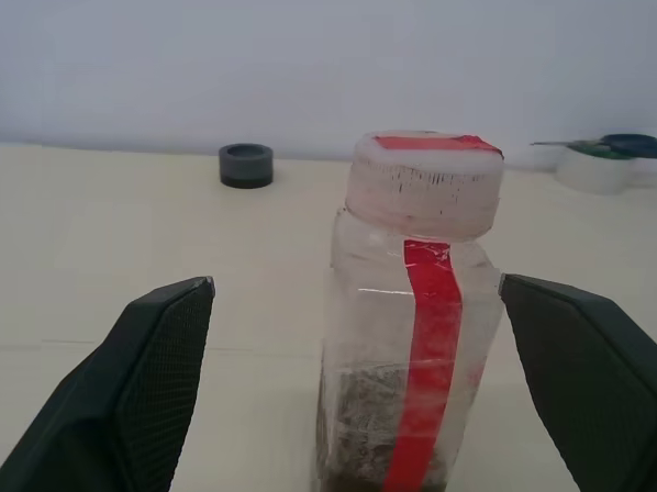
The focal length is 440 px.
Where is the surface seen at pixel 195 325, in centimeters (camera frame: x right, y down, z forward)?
(-2.7, 1.6, 8.8)

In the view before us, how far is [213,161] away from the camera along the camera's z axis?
582 mm

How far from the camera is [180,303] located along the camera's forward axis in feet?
0.264

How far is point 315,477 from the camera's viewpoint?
0.647ft

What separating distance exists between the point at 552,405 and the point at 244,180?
0.453 meters

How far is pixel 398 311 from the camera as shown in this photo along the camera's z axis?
10.1 cm

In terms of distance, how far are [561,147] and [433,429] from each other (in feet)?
1.927

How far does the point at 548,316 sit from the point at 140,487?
0.248 ft

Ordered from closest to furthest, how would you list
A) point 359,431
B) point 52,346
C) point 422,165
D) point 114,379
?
point 114,379 → point 422,165 → point 359,431 → point 52,346

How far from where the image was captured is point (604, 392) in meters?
0.067

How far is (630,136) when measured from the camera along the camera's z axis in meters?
0.585

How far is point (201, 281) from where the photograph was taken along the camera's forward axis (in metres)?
0.095

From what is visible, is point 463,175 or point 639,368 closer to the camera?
point 639,368

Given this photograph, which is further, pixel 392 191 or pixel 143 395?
pixel 392 191

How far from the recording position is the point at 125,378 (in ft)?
0.198

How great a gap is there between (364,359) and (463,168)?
0.174 feet

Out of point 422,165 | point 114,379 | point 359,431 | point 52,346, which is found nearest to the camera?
point 114,379

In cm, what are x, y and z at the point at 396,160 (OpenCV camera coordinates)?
(1.5, -1.9, 9.8)

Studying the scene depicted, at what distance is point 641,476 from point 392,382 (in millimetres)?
60

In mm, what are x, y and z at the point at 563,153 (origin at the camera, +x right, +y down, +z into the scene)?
(314, -125, 585)

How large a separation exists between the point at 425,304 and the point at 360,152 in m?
0.039

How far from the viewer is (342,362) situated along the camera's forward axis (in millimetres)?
116

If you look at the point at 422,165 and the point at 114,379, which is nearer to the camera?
the point at 114,379
